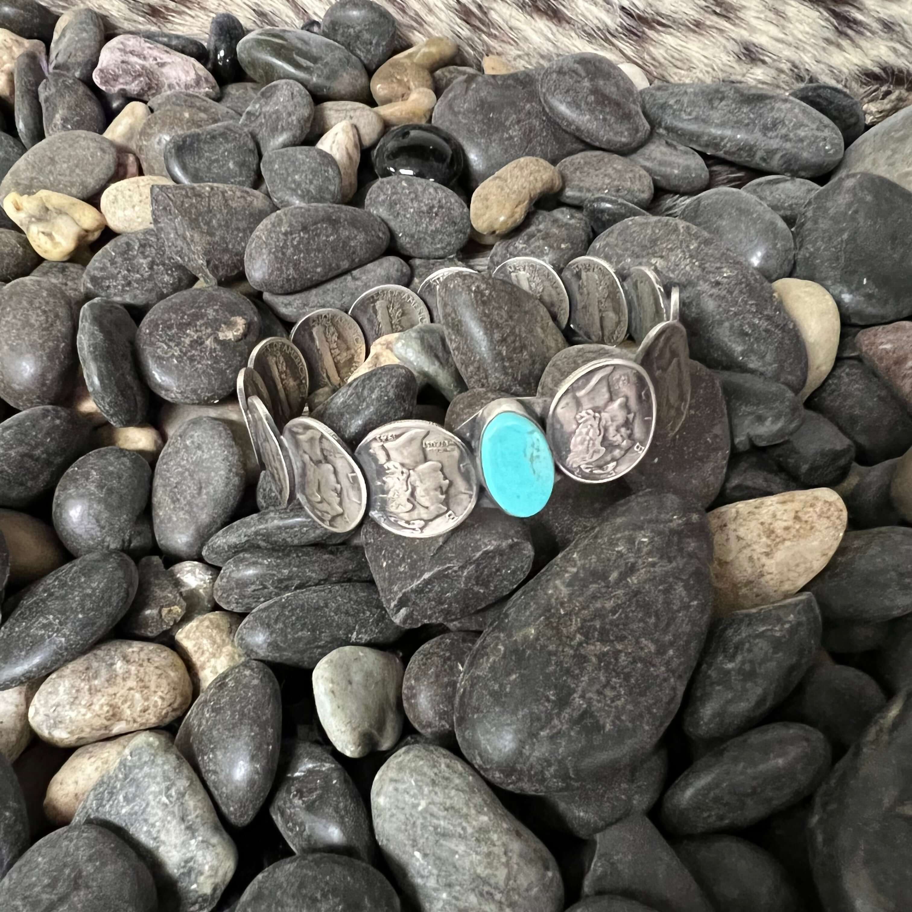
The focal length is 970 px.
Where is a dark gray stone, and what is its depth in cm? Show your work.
Position in the image: (612, 630)
Edge pixels: (492, 781), (699, 510)
Apparent size = sqrt((699 - 492)^2 + (781 - 510)^2) = 341 px
Actual size: about 4.4 cm
Depth = focal length * actual size / apparent size = 970 * 4.4 / 341 = 12.5 cm
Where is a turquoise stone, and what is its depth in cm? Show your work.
Position in the image: (516, 464)
Edge pixels: (503, 411), (529, 515)
Apparent size = sqrt((529 - 503)^2 + (515 - 411)^2) = 107 px
Actual size: about 1.5 cm
Depth = focal length * actual size / apparent size = 970 * 1.5 / 107 = 13.6 cm
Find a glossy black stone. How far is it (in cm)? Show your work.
Position in the image: (419, 153)
Edge pixels: (374, 150), (464, 158)
Apparent size = sqrt((464 - 374)^2 + (158 - 150)^2) = 90 px
Actual size: about 1.8 cm
Depth = focal length * actual size / apparent size = 970 * 1.8 / 90 = 19.4 cm
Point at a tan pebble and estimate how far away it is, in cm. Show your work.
Position in the image: (110, 694)
Edge pixels: (28, 718), (185, 670)
Apparent size = sqrt((185 - 28)^2 + (718 - 670)^2) = 164 px
Actual size: about 2.3 cm
Depth = focal length * actual size / apparent size = 970 * 2.3 / 164 = 13.6 cm
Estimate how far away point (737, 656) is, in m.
0.127
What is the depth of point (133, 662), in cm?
13.8
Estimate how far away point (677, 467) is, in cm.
14.8
